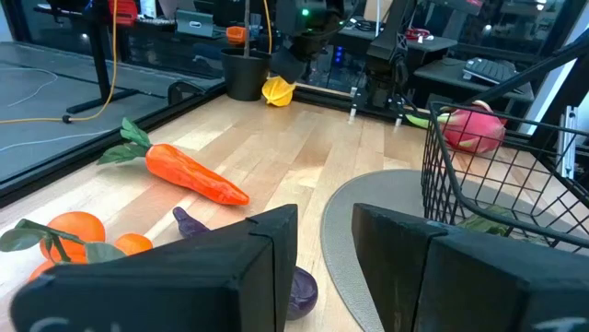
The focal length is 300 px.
Q: Depth to pixel column 371, row 160, please. I need it in m.
A: 0.526 m.
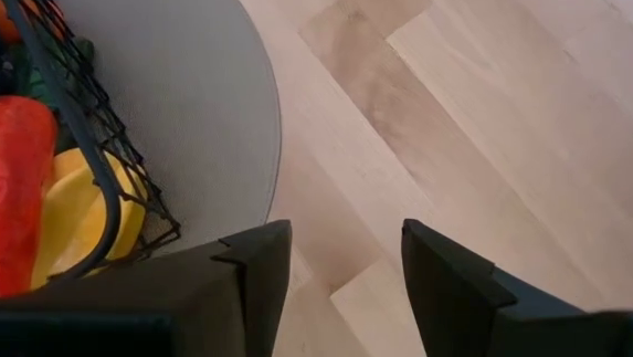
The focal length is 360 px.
Q: Depth to pixel column 53, row 126, please. I need it in m.
A: 0.218 m.
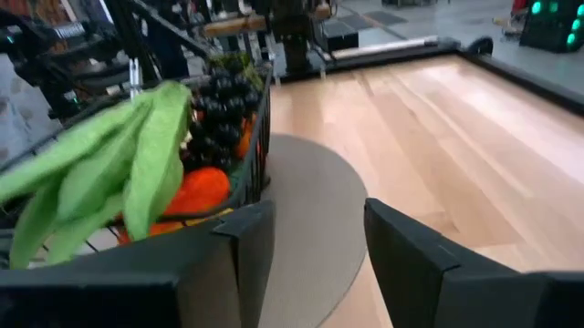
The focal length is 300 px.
Q: Depth to pixel column 531, row 59, please. I need it in m.
A: 2.754 m.
